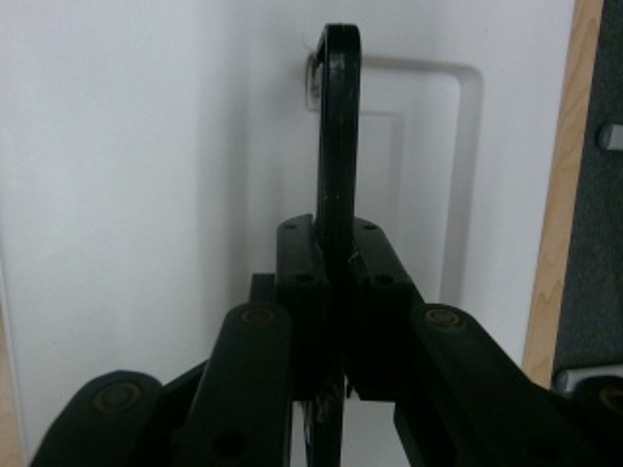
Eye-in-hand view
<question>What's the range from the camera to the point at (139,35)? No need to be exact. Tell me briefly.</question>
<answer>I'd say 0.25 m.</answer>
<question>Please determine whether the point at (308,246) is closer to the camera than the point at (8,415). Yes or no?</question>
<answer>yes</answer>
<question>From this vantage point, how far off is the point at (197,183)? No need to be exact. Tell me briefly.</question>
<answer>It's roughly 0.28 m from the lens.</answer>
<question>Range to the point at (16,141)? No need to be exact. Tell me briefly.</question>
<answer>Estimated at 0.24 m.</answer>
